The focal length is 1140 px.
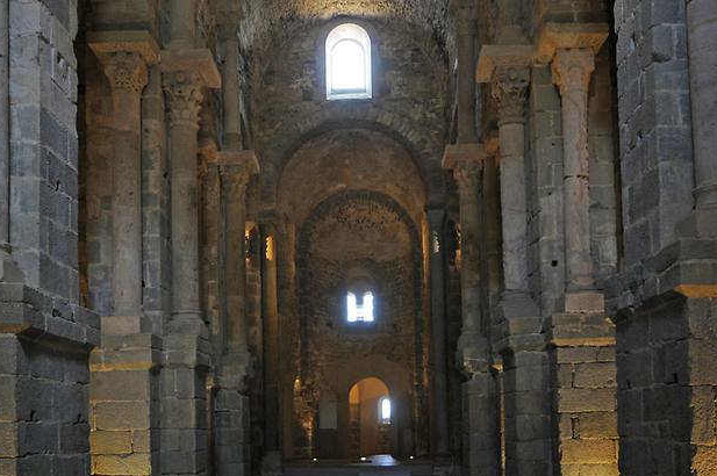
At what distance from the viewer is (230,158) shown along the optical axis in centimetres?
1946

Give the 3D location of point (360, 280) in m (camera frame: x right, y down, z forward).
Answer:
(0.07, 1.24, 33.40)

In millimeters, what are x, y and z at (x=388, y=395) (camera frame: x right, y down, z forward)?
(941, 4902, 35502)

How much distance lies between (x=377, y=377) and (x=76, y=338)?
24694 mm

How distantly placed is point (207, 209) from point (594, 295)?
774 centimetres

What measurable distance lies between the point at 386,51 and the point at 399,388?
11.3 metres

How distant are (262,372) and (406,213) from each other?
9.02m

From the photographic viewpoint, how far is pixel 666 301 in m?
8.05

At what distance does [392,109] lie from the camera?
82.0 ft

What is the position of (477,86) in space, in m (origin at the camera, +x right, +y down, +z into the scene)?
(2.03, -2.59, 19.41)

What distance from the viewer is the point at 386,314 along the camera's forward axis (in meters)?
33.4

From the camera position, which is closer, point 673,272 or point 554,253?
point 673,272

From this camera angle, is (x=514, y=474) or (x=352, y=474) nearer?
(x=514, y=474)

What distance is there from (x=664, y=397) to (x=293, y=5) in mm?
17317

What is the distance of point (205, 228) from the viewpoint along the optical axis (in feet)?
60.9

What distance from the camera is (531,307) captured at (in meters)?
14.4

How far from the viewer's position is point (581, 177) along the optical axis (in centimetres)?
1345

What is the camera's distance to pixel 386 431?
37.5m

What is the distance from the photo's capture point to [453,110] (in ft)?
71.7

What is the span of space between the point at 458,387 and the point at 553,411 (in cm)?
1046

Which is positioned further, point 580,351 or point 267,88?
point 267,88

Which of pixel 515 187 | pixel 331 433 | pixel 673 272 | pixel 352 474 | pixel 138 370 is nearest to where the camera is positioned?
pixel 673 272

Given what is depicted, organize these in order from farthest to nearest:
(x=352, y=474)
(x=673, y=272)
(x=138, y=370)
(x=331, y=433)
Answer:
(x=331, y=433) → (x=352, y=474) → (x=138, y=370) → (x=673, y=272)
